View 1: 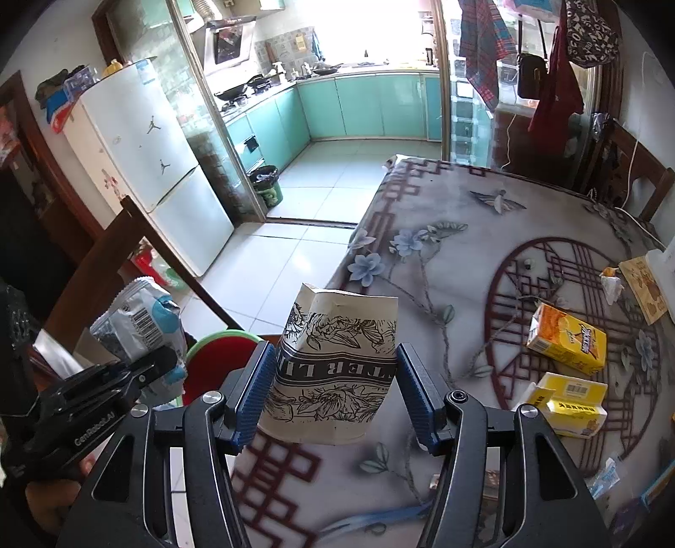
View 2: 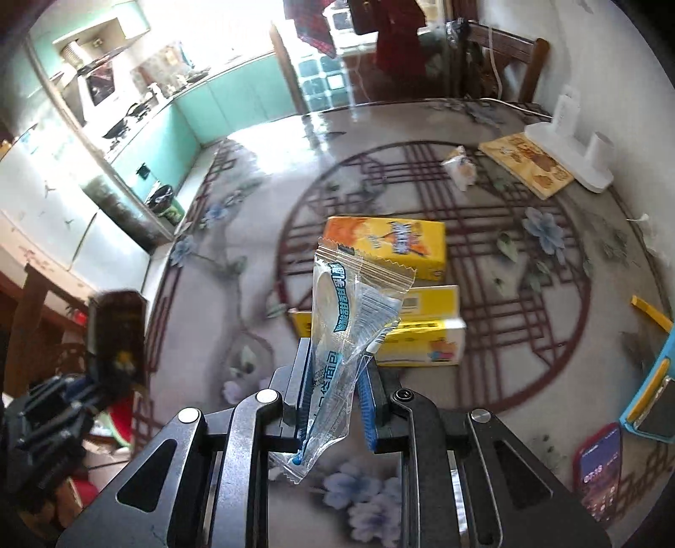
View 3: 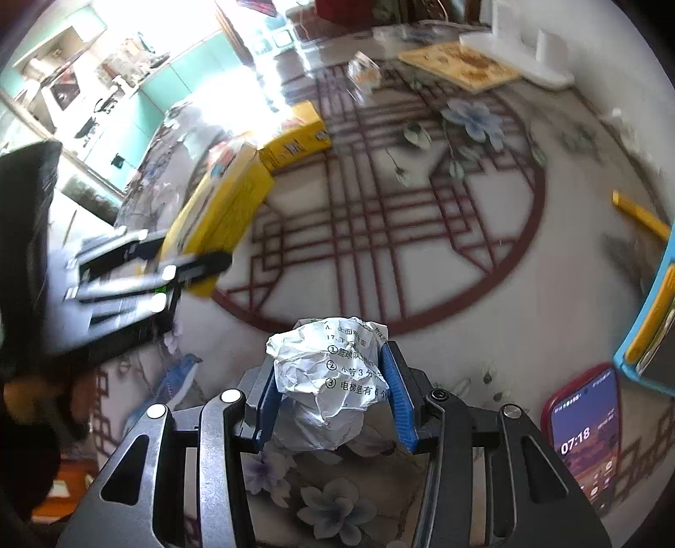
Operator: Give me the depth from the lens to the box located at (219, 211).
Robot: approx. 14.1 cm
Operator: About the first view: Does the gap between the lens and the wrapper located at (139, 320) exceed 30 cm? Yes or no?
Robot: no
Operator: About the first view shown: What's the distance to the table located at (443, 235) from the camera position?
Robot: approx. 42.3 cm
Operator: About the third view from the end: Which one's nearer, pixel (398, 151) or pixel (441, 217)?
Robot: pixel (441, 217)
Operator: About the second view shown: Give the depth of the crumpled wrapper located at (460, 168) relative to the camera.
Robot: approx. 30.0 cm
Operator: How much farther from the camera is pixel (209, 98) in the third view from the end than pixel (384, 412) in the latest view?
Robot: 95.4 cm
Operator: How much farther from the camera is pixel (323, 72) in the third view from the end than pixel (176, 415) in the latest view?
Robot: 191.1 cm
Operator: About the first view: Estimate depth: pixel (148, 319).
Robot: approx. 15.2 cm
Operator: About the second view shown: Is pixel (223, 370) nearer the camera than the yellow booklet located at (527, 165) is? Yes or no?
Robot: yes
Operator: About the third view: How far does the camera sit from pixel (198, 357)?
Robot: approx. 20.9 cm
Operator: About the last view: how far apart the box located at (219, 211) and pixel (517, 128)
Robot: approx. 30.6 cm
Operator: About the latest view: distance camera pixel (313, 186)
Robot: approx. 23.6 cm
